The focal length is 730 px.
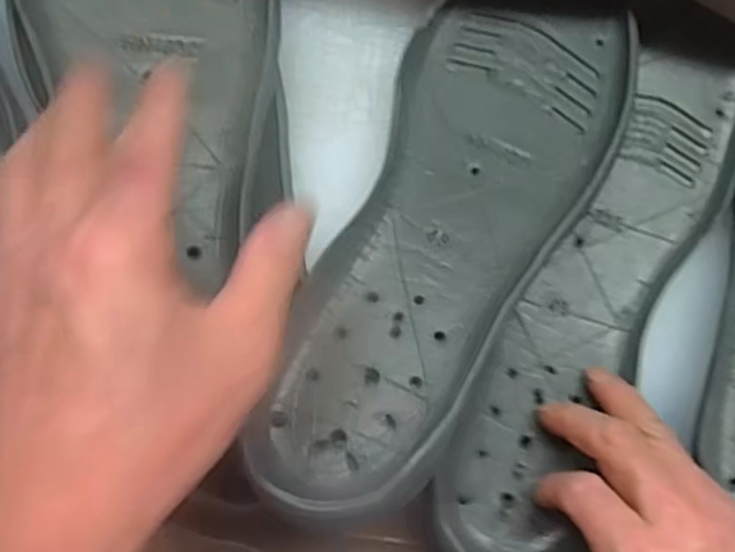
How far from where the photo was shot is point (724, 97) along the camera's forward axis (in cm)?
38.2

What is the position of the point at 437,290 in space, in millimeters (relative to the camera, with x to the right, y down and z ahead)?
(33, 7, 329)

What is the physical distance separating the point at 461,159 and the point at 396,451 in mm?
145

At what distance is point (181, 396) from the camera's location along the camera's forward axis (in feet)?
0.72

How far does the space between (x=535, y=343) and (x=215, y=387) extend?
0.19 m

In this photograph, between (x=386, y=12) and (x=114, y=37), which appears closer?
(x=114, y=37)

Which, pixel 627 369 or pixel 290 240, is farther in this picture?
pixel 627 369

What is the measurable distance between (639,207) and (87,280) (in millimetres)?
278

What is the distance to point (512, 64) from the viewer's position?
37.0 centimetres

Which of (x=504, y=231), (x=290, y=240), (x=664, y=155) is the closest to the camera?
(x=290, y=240)

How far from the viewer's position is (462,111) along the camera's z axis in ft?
1.19

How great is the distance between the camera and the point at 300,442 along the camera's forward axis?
0.31 metres

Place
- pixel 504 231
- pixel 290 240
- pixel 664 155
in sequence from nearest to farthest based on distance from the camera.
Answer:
pixel 290 240
pixel 504 231
pixel 664 155

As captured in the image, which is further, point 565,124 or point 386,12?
point 386,12

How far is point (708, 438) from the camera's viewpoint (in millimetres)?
339

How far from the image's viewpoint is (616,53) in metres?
0.36

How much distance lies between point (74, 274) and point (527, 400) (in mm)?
225

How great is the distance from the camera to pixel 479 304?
1.066 ft

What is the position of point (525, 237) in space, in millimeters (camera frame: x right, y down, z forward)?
(74, -17, 336)

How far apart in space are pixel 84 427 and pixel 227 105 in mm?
188

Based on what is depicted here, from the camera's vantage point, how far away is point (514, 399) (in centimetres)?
35.8

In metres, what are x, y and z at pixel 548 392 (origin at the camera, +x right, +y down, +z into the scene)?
(0.093, 0.060, 0.359)
